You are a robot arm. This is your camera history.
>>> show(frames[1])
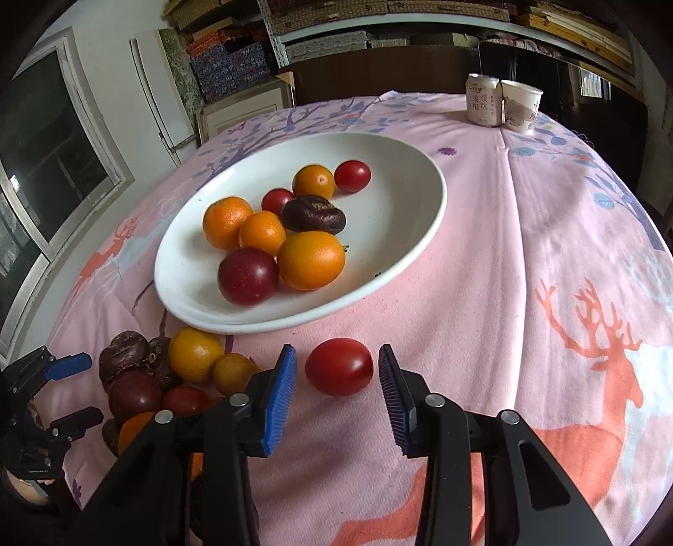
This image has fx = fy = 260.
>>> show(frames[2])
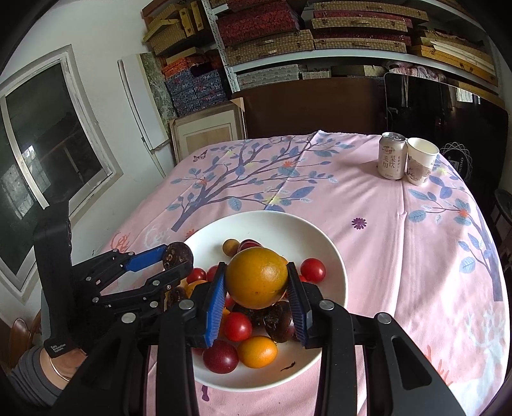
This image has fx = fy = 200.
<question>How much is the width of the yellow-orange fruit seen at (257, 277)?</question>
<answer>3.4 cm</answer>
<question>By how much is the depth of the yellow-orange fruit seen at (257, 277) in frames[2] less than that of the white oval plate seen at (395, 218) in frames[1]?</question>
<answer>9.4 cm</answer>
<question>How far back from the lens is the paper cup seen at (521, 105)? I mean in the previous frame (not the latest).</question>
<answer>25.1 cm</answer>
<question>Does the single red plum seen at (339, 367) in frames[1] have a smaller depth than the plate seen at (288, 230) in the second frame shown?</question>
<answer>Yep</answer>
